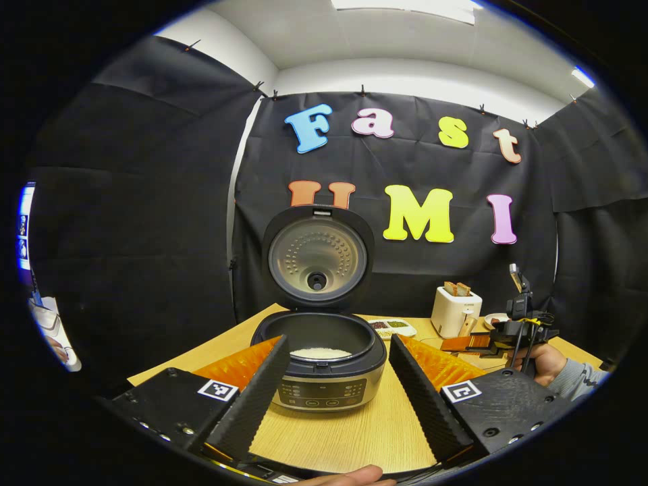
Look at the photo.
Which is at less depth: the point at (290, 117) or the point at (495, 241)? the point at (495, 241)
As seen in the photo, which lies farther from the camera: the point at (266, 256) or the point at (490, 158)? the point at (490, 158)
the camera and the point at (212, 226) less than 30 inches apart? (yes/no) no
